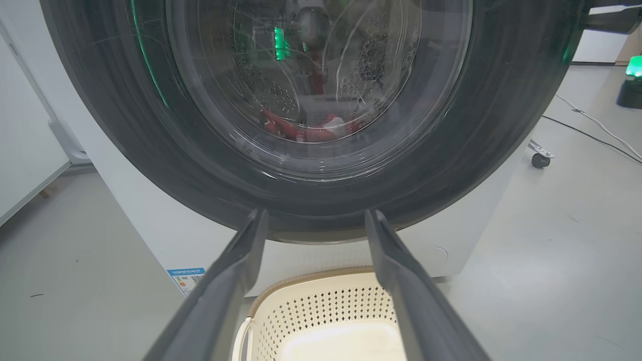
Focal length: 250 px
Q: Could you estimate how far the spot at (371, 169) is from the camera (metres)?
A: ~0.319 metres.
Q: Could you estimate how far the clothes near (311, 131) is from the camera (metres)?
A: ~0.346 metres.
Q: Could you estimate how far the spot at (207, 55) is from the camera (metres)?
A: ~0.262 metres.
Q: Could you estimate how far the spot at (181, 101) is from the camera (metres)?
A: ~0.259 metres.
Q: Could you estimate how far the spot at (201, 74) is from the camera (metres)?
A: ~0.266 metres.
